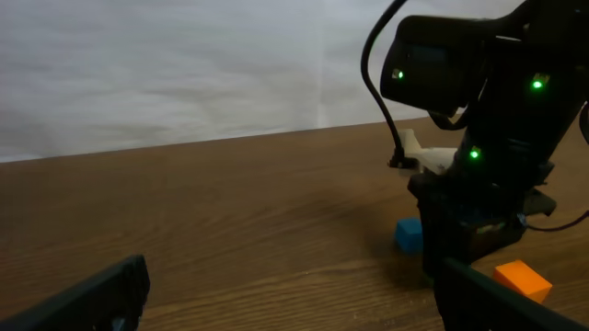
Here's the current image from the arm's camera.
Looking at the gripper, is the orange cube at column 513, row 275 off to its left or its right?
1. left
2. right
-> 2
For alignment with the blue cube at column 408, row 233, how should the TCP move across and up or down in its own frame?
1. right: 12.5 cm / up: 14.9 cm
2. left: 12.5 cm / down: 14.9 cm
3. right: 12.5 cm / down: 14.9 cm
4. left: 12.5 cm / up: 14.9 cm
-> 3
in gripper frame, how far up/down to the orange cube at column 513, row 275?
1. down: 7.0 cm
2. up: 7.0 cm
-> 1
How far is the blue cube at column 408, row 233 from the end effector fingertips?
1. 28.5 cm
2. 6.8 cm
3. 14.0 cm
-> 1
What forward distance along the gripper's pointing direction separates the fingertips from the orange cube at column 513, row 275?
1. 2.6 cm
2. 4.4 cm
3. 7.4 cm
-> 3
